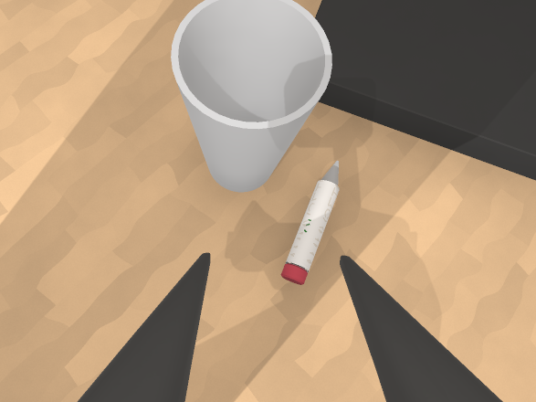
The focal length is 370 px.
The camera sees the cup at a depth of twenty-two centimetres.
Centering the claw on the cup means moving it one centimetre left and six centimetres up.
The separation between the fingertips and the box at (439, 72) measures twenty-one centimetres.
